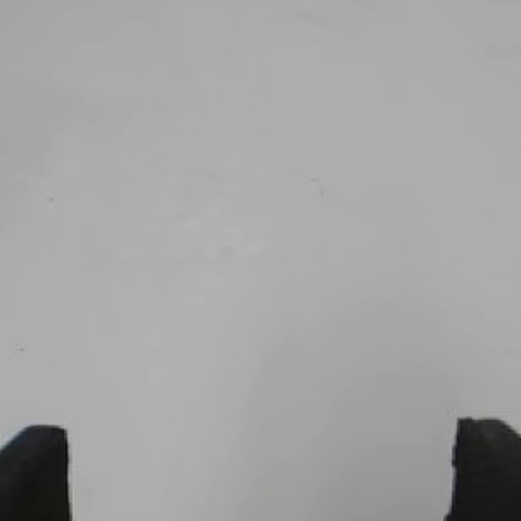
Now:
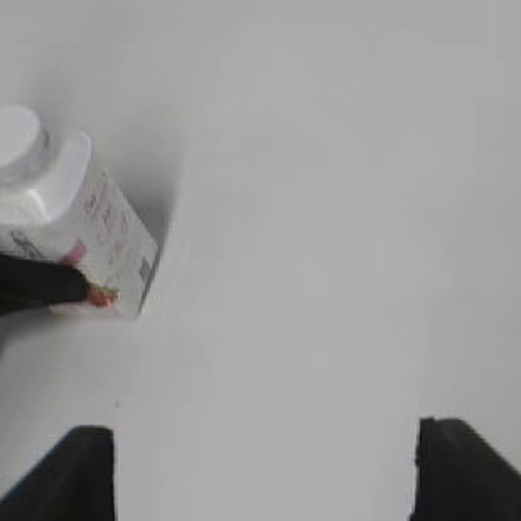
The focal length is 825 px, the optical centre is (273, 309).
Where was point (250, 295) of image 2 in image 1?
[29, 217]
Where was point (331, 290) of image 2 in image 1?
[111, 219]
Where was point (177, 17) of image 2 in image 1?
out of view
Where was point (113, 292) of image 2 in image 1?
out of view
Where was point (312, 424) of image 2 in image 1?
[79, 332]
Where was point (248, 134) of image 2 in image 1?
[43, 78]
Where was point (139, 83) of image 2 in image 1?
out of view
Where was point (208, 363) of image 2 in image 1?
out of view
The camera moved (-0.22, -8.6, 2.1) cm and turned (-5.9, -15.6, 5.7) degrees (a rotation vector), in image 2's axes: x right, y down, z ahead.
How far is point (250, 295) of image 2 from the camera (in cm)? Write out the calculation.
Match in image 1: (29, 217)
Lens distortion: small
Corrected for the turn = (29, 217) rotated by (5.9, 15.6, -5.7) degrees = (247, 148)
Shift in y = 148 - 295 = -147 px
Pixels from centre = 148 - 309 = -161 px
Depth = (focal length × move down - pixels from centre × move ahead) / shift = (825 × (-8.6) - (-161) × 2.1) / (-147) = (-7095 - (-338.1)) / (-147) = -6756.9 / (-147) = 46.0 cm
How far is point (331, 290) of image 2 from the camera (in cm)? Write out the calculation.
Match in image 1: (111, 219)
Lens distortion: small
Corrected for the turn = (111, 219) rotated by (5.9, 15.6, -5.7) degrees = (324, 139)
Shift in y = 139 - 290 = -151 px
Pixels from centre = 139 - 309 = -170 px
Depth = (focal length × move down - pixels from centre × move ahead) / shift = (825 × (-8.6) - (-170) × 2.1) / (-151) = (-7095 - (-357)) / (-151) = -6738 / (-151) = 44.6 cm
